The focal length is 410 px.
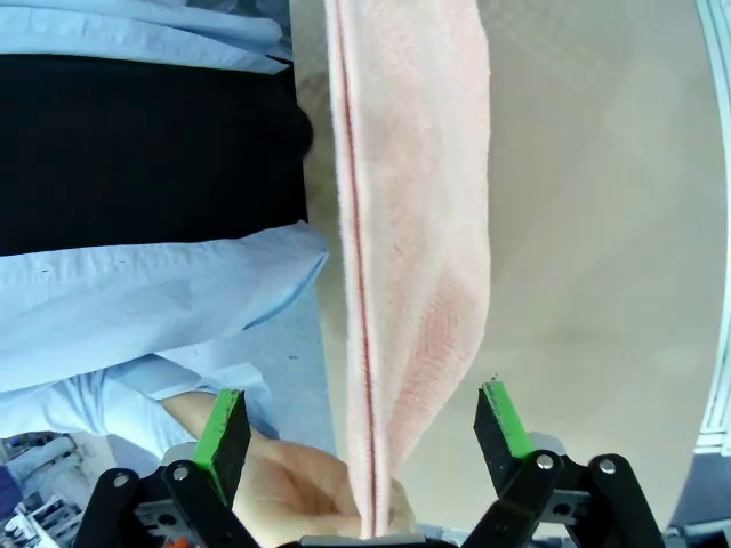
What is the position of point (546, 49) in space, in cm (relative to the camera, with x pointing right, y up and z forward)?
(22.9, 29.1, 42.8)

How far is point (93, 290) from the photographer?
32.7cm

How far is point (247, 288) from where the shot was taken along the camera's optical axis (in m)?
0.465

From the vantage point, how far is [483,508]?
0.590m

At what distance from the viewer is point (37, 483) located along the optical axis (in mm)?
2752

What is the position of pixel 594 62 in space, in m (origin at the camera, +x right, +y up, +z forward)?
(0.287, 0.272, 0.408)

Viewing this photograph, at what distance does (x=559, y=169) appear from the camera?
0.458 meters

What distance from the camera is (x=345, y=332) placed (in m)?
0.618

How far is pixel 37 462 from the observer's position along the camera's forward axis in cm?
272.8

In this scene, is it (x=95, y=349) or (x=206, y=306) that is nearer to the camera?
(x=95, y=349)

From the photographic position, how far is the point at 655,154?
0.404 m

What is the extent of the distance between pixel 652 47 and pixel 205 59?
0.557 m

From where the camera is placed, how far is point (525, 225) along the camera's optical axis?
489mm

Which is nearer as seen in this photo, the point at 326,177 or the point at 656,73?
the point at 656,73

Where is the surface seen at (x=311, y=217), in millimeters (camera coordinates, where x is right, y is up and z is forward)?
(-78, 94, 603)

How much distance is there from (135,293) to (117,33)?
27.1 cm

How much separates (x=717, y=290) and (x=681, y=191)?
14.1 cm

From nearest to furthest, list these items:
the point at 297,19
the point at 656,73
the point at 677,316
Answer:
the point at 656,73 < the point at 677,316 < the point at 297,19

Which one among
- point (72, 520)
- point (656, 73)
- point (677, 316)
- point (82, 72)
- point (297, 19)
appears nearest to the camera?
point (82, 72)

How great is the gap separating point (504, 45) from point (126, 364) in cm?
58.0

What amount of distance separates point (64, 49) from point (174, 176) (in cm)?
19.1

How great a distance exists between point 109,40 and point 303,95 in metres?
0.307

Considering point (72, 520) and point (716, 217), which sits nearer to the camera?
point (716, 217)
